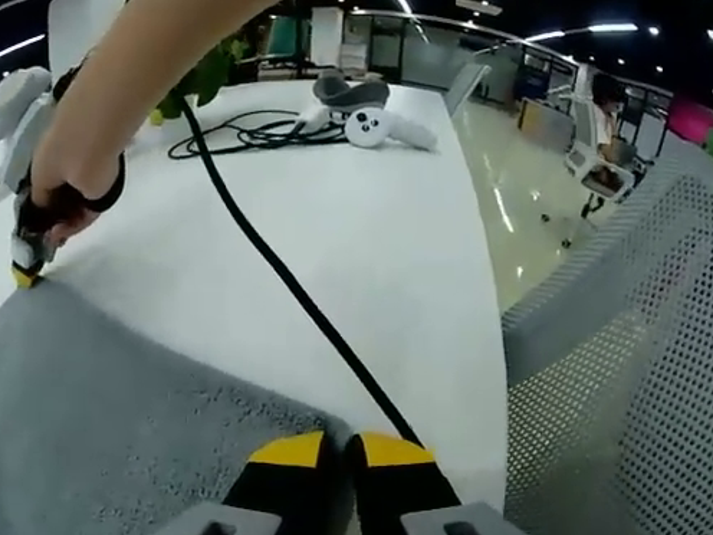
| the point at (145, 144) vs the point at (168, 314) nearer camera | The point at (168, 314). |
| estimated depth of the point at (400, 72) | 5373 mm. |
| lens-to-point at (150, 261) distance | 205 mm. |
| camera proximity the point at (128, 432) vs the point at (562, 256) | The point at (128, 432). |
